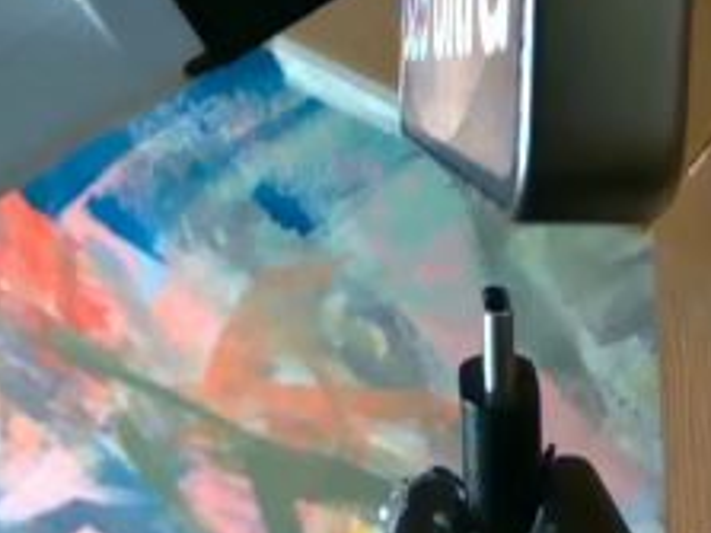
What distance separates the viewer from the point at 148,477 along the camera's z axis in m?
1.207

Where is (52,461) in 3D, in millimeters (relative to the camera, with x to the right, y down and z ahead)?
(-332, 213, 1224)

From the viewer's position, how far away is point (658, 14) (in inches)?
1.88

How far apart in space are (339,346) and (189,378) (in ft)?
0.561

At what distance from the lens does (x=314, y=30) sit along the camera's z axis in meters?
0.809

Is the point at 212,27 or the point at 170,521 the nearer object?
the point at 212,27

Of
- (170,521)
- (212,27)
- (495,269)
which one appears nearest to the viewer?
(212,27)

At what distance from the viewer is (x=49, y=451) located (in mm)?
1213

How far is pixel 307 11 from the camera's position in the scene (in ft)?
0.737

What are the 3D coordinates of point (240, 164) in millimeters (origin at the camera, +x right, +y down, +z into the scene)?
(-98, -91, 926)

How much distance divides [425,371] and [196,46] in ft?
2.681

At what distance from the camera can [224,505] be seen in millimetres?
1212

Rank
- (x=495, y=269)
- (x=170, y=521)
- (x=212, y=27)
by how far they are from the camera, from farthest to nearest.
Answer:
(x=170, y=521), (x=495, y=269), (x=212, y=27)

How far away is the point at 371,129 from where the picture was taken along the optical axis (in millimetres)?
874

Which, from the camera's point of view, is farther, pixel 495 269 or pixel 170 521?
pixel 170 521

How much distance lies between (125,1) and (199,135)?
0.699m

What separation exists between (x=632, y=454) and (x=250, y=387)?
1.285 feet

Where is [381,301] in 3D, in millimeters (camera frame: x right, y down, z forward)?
(27, 31, 985)

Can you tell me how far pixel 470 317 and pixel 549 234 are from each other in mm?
124

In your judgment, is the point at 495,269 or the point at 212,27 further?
the point at 495,269

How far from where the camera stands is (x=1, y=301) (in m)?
1.088

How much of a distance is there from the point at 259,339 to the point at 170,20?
83.2 centimetres

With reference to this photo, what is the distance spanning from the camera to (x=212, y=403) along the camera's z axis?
3.657 feet
